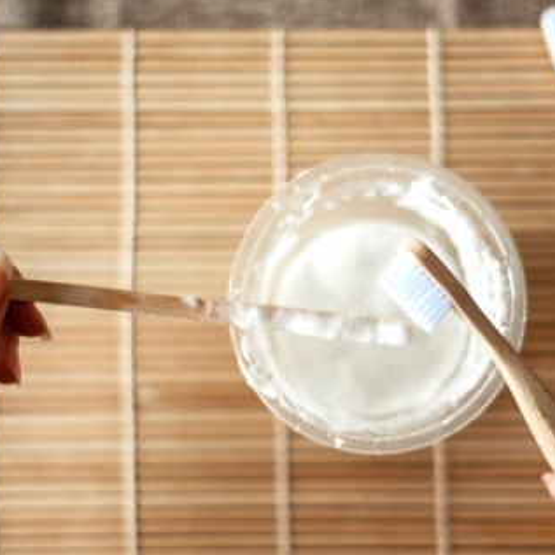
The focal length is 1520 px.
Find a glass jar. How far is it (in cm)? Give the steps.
Location: (342, 277)
Opposite edges: (370, 452), (377, 154)
Span in pixels = sqrt((377 - 370)**2 + (452 - 154)**2) = 298 px
Actual span ~ 10.6 cm
Depth = focal length * actual span / span in pixels = 1520 * 10.6 / 298 = 54.1 cm
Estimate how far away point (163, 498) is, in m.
0.553
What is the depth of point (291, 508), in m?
0.551
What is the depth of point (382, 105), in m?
0.555
